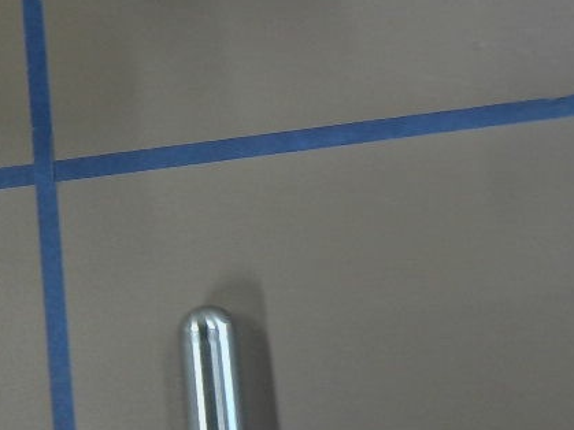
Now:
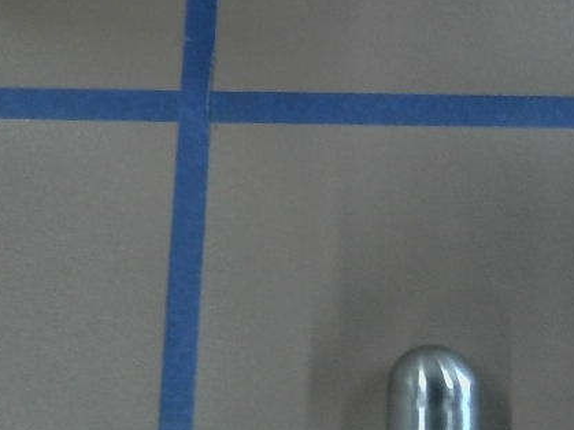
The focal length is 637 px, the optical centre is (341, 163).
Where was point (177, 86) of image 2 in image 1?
[31, 161]
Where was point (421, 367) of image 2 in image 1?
[193, 319]
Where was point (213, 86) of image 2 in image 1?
[54, 158]
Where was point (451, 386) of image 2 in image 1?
[212, 328]
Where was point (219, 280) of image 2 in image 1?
[75, 283]
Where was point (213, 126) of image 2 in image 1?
[57, 184]
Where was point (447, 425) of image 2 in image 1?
[211, 351]
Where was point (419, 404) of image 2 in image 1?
[194, 342]
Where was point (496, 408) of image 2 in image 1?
[256, 338]
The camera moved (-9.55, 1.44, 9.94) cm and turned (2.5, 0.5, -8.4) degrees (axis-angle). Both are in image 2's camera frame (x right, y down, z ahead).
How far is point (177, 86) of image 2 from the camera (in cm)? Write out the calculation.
Same point in image 1: (31, 161)
Lens distortion: small
Without the rotation = (31, 161) rotated by (-2.5, -0.5, 8.4) degrees = (26, 143)
Parallax in x = 26 - 177 = -151 px
Pixels from centre = 26 - 341 = -315 px
Depth = (focal length * move right - pixels from centre * move ahead) / parallax = (637 * (-9.55) - (-315) * 9.94) / (-151) = (-6083.35 - (-3131.1)) / (-151) = -2952.25 / (-151) = 19.6 cm
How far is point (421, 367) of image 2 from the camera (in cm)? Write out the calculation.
Same point in image 1: (193, 319)
Lens distortion: small
Without the rotation = (193, 319) rotated by (-2.5, -0.5, 8.4) degrees = (162, 325)
Parallax in x = 162 - 421 = -259 px
Pixels from centre = 162 - 341 = -179 px
Depth = (focal length * move right - pixels from centre * move ahead) / parallax = (637 * (-9.55) - (-179) * 9.94) / (-259) = (-6083.35 - (-1779.26)) / (-259) = -4304.09 / (-259) = 16.6 cm
